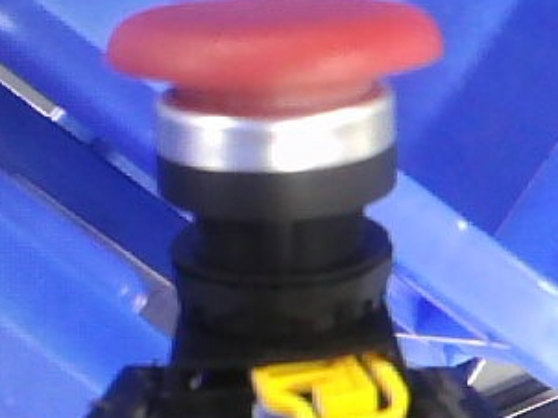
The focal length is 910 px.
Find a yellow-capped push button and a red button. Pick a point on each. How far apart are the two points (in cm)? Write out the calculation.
Yellow-capped push button: pixel (342, 398), depth ≈ 10.8 cm
Red button: pixel (259, 56), depth ≈ 10.0 cm
Difference across the image ≈ 4.0 cm
Depth difference = 10.8 − 10.0 = 0.8 cm
Total distance = √(difference across the image² + depth difference²) = √(4.0² + 0.8²) = 4.1 cm
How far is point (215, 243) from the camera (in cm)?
11.3
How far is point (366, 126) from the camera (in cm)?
10.7
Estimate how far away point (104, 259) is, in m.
0.17
